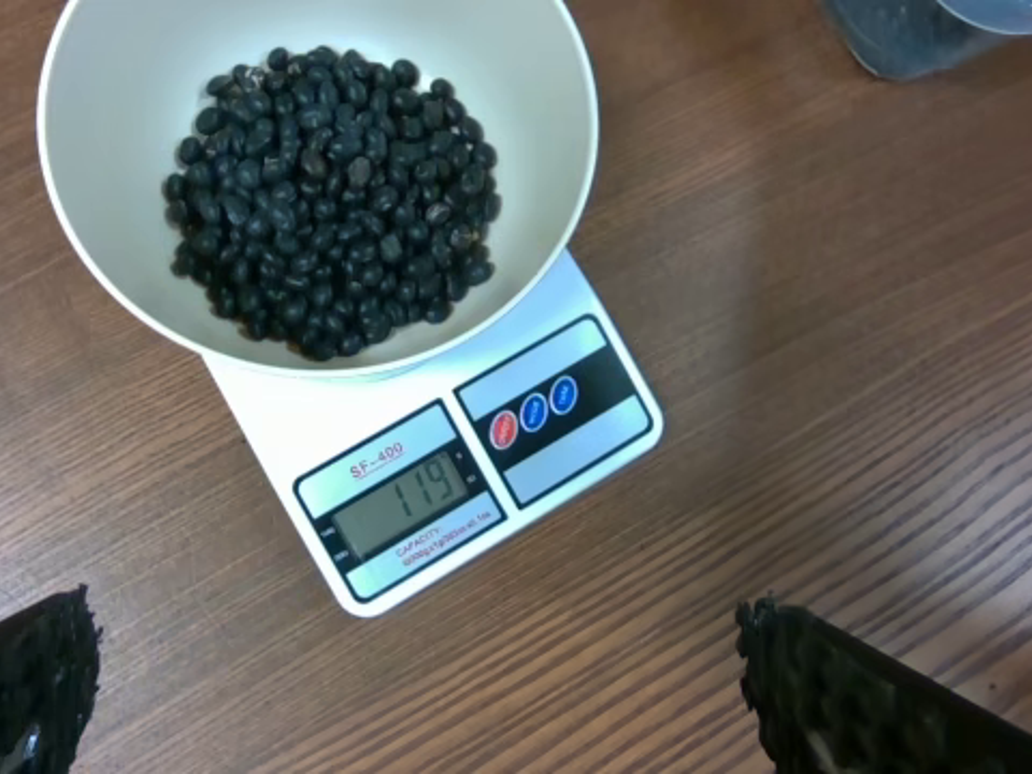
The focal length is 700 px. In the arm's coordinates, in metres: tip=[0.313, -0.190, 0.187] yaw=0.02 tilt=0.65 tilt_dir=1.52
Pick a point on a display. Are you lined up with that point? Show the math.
Display: at (426, 486)
Spot straight below the gripper: (408, 560)
Error right in the image ≈ 0.007 m
Error up in the image ≈ 0.029 m
Image right, in the arm's axes = (cos(yaw), sin(yaw)) = (cos(0.02), sin(0.02)) = (1.000, 0.020)
Image up, in the arm's axes = (-sin(yaw), cos(yaw)) = (-0.020, 1.000)
Move = error right × image right + error up × image up = 0.007 × (1.000, 0.020) + 0.029 × (-0.020, 1.000) = (0.006, 0.029) m
New position = tip + move = (0.313, -0.190) + (0.006, 0.029) = (0.319, -0.161) m
Distance to move = √(0.006² + 0.029²) = 0.030 m
Lined up (within 0.02 m)? 0.030 ≥ 0.02, so no
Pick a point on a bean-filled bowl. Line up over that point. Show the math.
Bean-filled bowl: at (317, 216)
Spot straight below the gripper: (408, 560)
Error right in the image ≈ -0.036 m
Error up in the image ≈ 0.125 m
Image right, in the arm's axes = (cos(yaw), sin(yaw)) = (cos(0.02), sin(0.02)) = (1.000, 0.020)
Image up, in the arm's axes = (-sin(yaw), cos(yaw)) = (-0.020, 1.000)
Move = error right × image right + error up × image up = -0.036 × (1.000, 0.020) + 0.125 × (-0.020, 1.000) = (-0.038, 0.124) m
New position = tip + move = (0.313, -0.190) + (-0.038, 0.124) = (0.275, -0.066) m
Distance to move = √((-0.038)² + 0.124²) = 0.130 m
Already lined up (within 0.02 m)? 0.130 ≥ 0.02, so no
